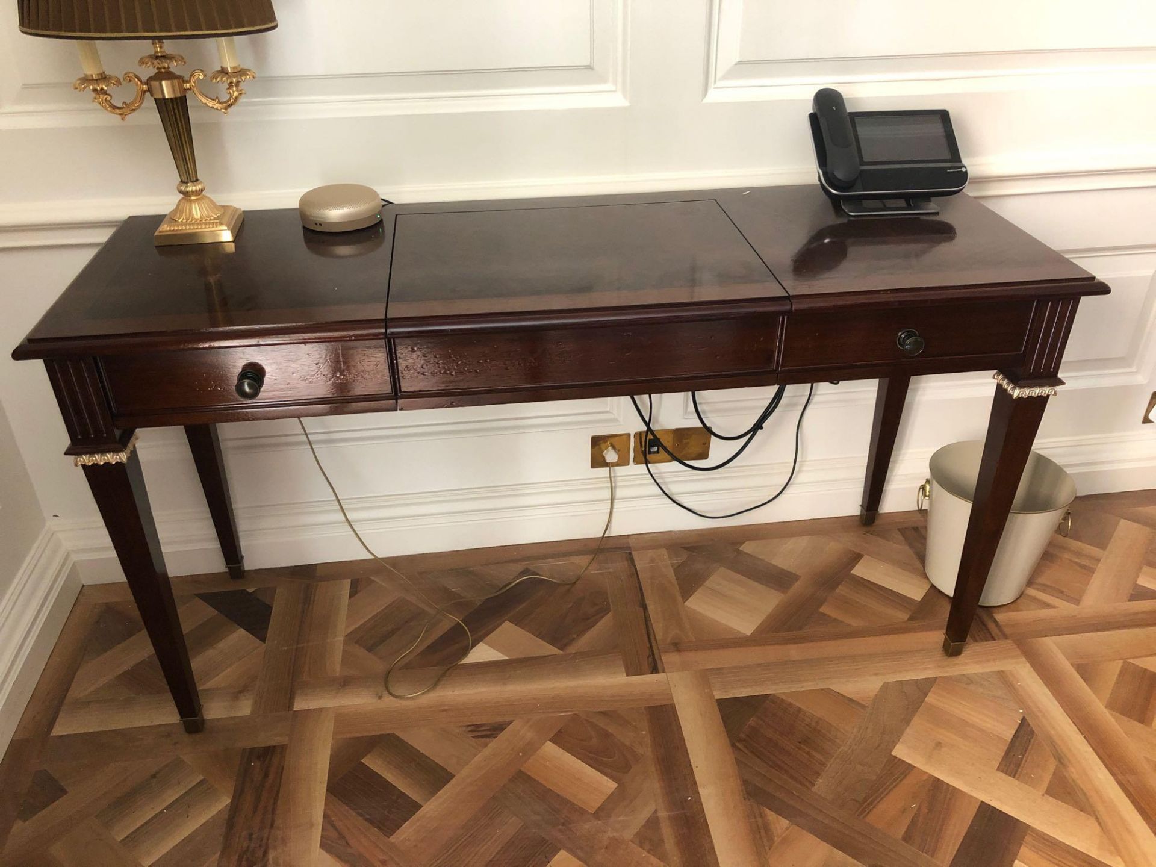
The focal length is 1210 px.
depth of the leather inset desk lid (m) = 1.81
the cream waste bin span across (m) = 0.28
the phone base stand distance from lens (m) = 1.96
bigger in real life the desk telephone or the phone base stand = desk telephone
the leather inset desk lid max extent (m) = 0.54
